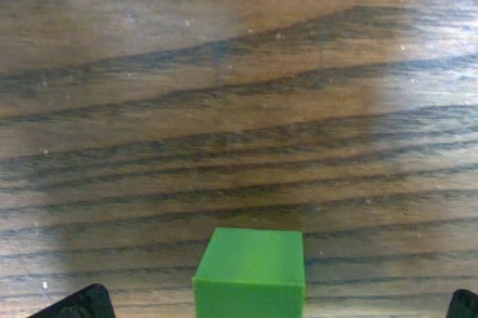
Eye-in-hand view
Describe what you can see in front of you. A plain green block sits on a brown wooden surface with dark, wavy grain running across it. The tips of what look like my black gripper fingers show at the lower left and lower right edges. The rest of the surface is clear, apart from a few small pale specks.
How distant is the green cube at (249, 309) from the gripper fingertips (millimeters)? Measured from the fingertips, the green cube at (249, 309) is 20 millimetres away.
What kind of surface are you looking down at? A brown wood-grain surface
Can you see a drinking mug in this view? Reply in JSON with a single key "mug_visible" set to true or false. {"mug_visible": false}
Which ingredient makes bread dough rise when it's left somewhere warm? Yeast
